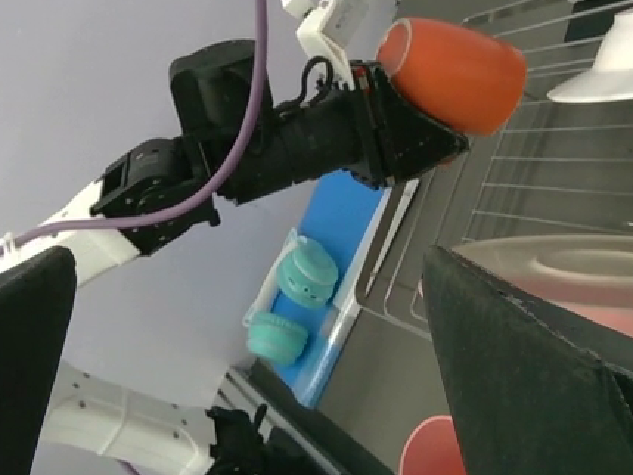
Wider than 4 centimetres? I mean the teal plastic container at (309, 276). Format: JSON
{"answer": true}
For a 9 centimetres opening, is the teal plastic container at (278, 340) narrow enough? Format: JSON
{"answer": true}
